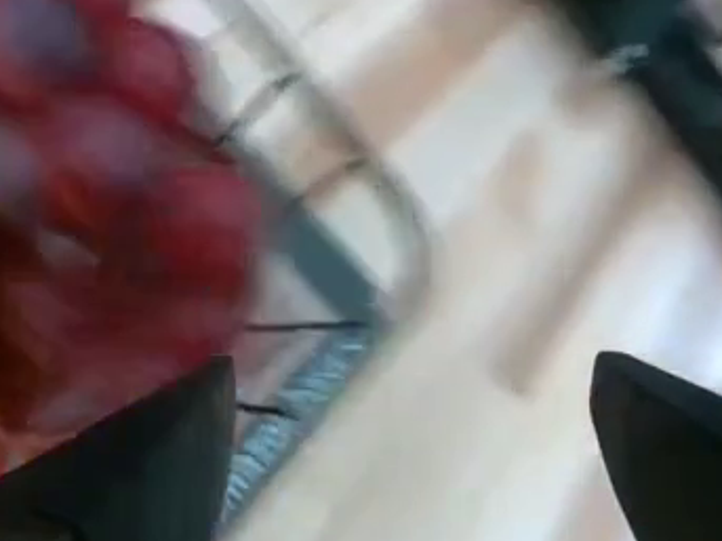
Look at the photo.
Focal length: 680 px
Input: How much distance separates the camera from pixel (x=285, y=89)?
a: 568 millimeters b: 293 millimeters c: 151 millimeters d: 78 millimeters
Output: b
Input: distance camera pixel (x=573, y=118)
a: 379 millimeters b: 179 millimeters
Output: a
Input: Is pixel (x=177, y=297) farther from the camera than pixel (x=689, y=203)?
a: Yes b: No
Output: b
